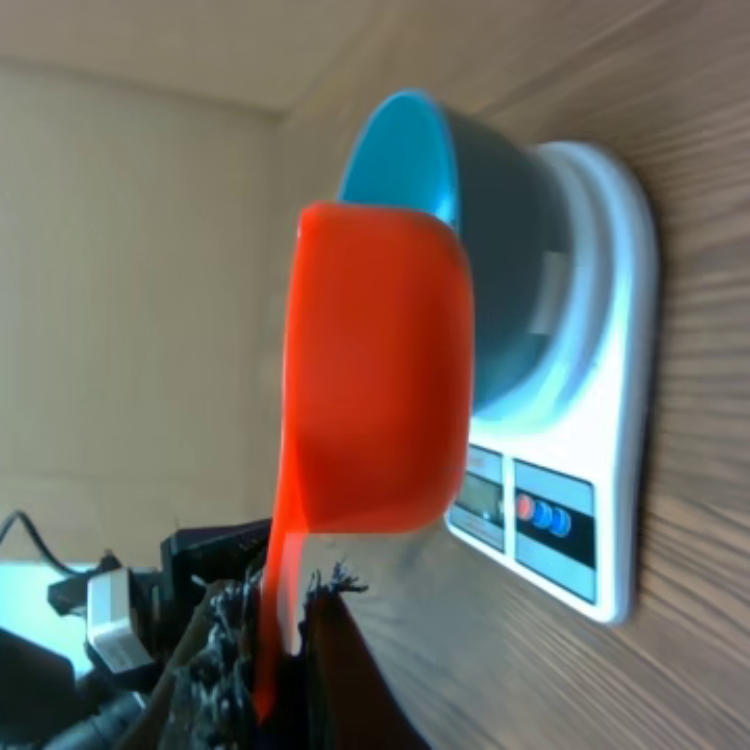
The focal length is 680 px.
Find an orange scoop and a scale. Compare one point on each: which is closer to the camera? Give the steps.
Orange scoop: pixel (378, 332), depth ≈ 9.2 cm
Scale: pixel (544, 207), depth ≈ 27.9 cm
Comparison: 9.2 < 27.9
Closer: orange scoop
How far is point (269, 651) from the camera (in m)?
0.074
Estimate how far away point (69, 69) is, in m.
0.945
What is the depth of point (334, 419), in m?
0.090
